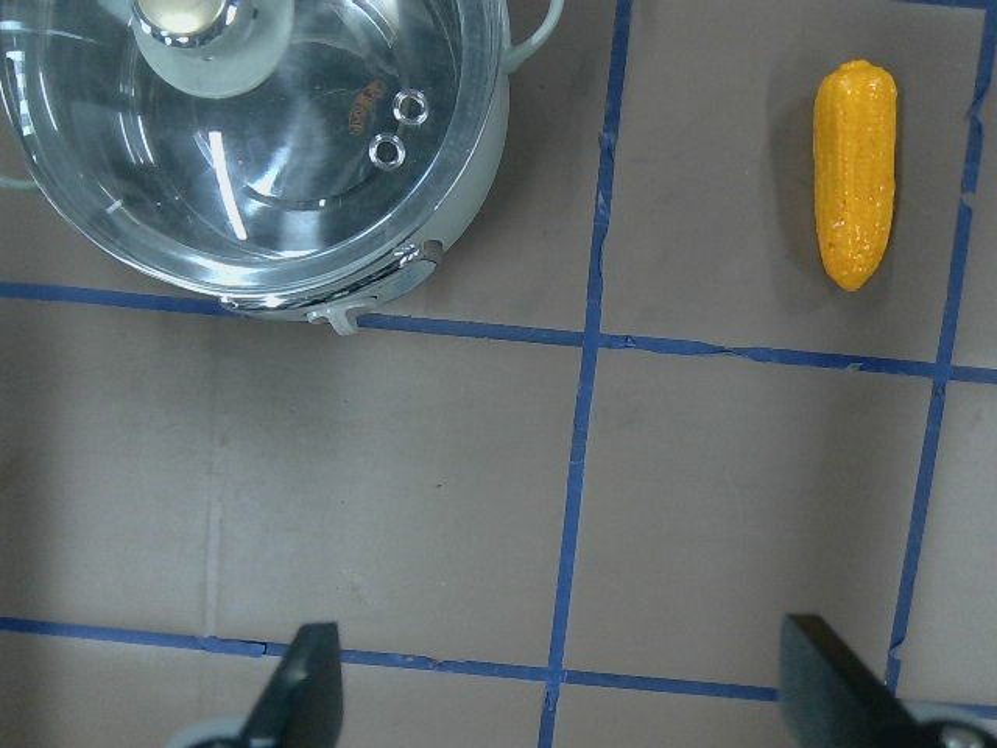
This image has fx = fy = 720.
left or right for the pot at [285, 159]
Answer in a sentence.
From the hand's current position, the pot at [285, 159] is to the left.
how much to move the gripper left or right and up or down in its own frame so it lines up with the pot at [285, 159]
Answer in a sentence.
The sideways and vertical offset from the gripper's axis to the pot at [285, 159] is 141 mm to the left and 160 mm up.
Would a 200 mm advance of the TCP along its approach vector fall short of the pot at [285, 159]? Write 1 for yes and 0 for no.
1
